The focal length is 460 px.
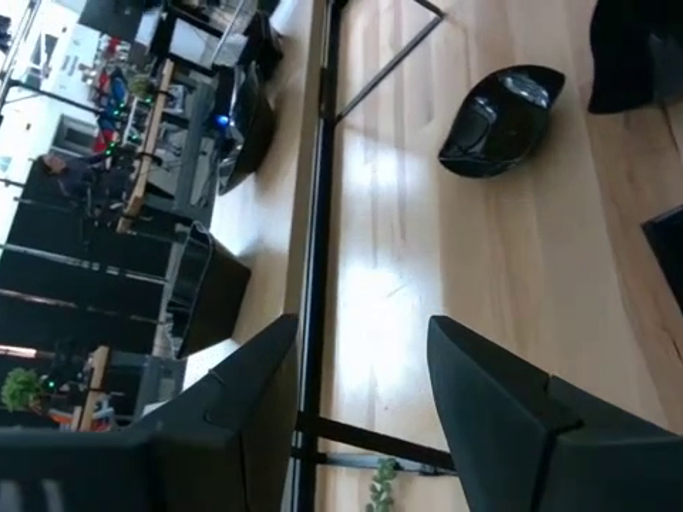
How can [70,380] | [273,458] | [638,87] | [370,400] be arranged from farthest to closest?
[70,380]
[370,400]
[638,87]
[273,458]

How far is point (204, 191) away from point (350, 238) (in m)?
3.135

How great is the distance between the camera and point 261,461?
0.217ft

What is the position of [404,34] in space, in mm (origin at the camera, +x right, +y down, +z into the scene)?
(73, -256, 535)

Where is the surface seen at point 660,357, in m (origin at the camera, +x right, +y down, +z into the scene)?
(0.162, 0.052, 0.235)

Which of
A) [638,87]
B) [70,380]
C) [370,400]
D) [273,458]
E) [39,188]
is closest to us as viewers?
[273,458]

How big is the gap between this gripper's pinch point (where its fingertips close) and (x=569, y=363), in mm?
213

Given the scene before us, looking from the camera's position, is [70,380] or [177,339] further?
[70,380]

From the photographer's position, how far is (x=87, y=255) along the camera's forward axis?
11.537 feet

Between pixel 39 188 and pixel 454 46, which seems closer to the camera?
pixel 454 46

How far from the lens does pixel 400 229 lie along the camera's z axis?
0.449 meters

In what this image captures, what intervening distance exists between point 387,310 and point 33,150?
3.994 meters

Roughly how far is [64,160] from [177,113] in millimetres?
911

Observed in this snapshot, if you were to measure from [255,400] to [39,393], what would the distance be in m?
3.055

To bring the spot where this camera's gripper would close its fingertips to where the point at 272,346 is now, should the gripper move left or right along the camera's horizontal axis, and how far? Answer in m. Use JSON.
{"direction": "left", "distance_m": 0.020}

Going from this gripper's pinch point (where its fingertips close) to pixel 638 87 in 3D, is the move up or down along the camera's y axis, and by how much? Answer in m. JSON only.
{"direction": "up", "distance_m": 0.114}

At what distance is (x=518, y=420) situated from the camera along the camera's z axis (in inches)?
2.66

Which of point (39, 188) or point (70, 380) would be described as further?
point (39, 188)

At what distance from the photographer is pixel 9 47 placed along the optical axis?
3.515m

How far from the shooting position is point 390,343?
418 millimetres

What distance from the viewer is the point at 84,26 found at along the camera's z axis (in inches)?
140.40

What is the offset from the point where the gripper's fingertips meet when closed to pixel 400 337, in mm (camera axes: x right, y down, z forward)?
(45, 52, 299)

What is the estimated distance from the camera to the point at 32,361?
10.635 feet

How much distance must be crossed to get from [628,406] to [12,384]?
3.007 metres

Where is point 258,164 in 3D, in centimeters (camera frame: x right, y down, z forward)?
(-6.9, -7.6, 38.2)

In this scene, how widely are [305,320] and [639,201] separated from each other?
351 millimetres

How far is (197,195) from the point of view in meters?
3.421
